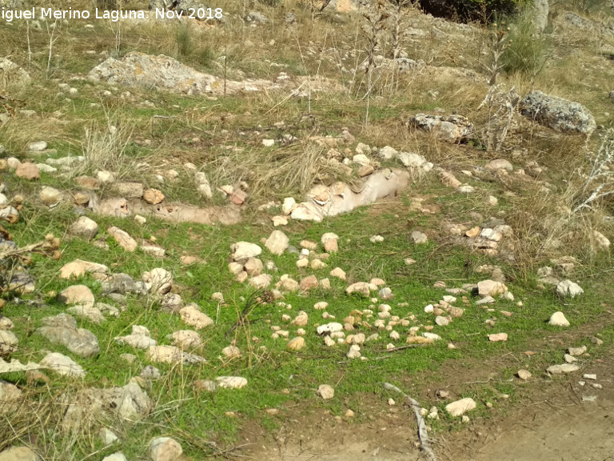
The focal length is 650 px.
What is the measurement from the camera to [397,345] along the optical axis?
327 centimetres

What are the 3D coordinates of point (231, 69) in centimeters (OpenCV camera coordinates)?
(-92, -196, 792)

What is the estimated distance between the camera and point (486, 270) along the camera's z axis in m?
4.11

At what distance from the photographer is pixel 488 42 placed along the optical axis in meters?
10.2

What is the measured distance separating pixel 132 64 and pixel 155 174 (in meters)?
2.96

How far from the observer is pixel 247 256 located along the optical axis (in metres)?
3.92

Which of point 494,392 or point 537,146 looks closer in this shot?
point 494,392

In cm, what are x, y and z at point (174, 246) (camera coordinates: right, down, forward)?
(-80, 10, 392)

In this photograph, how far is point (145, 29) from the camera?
887cm

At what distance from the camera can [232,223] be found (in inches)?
171

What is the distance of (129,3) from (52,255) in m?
8.32

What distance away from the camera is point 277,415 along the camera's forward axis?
266cm

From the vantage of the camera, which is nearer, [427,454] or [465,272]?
[427,454]

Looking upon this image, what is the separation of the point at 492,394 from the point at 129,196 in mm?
2553

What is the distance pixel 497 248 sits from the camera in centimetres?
434

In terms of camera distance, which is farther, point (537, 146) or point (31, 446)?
point (537, 146)

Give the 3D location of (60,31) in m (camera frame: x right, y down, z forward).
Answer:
(-3.15, -2.54, 8.36)

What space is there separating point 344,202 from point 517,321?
171 centimetres

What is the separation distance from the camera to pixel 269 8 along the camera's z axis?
35.7 ft

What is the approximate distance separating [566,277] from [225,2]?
8311 millimetres

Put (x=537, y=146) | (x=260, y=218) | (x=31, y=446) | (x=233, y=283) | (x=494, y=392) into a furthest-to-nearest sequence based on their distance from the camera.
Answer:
1. (x=537, y=146)
2. (x=260, y=218)
3. (x=233, y=283)
4. (x=494, y=392)
5. (x=31, y=446)

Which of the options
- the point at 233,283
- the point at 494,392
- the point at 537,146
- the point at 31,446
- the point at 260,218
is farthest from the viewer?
the point at 537,146

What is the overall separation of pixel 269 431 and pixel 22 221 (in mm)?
2033
